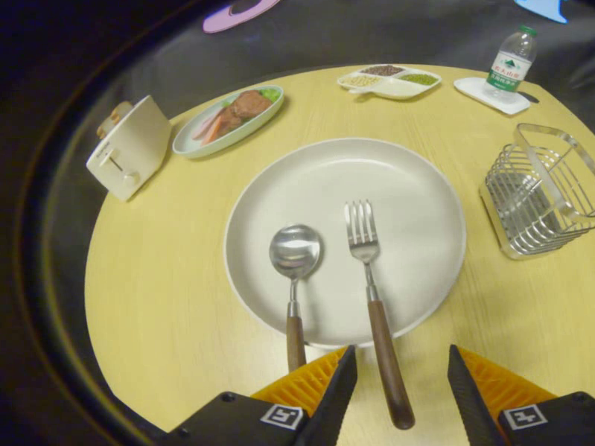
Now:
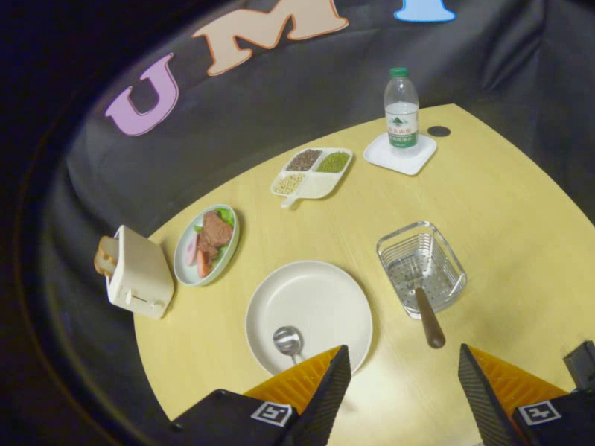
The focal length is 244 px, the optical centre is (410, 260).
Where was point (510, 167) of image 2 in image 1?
[593, 150]
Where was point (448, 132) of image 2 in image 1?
[537, 101]
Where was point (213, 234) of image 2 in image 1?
[245, 104]
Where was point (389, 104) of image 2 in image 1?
[504, 51]
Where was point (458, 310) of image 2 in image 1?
[553, 263]
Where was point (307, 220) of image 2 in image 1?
[372, 112]
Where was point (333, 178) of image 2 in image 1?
[417, 88]
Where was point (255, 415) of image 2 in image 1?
on the gripper
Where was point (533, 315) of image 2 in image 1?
out of view
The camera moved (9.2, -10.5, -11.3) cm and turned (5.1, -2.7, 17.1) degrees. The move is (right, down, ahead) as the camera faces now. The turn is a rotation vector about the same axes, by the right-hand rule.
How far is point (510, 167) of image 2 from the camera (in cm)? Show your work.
Match in image 1: (593, 150)
Lens distortion: too large to triangulate
Depth by eye: about 48.3 cm
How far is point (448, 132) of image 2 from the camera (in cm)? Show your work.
Match in image 1: (537, 101)
Lens distortion: too large to triangulate
Depth by eye: about 56.2 cm
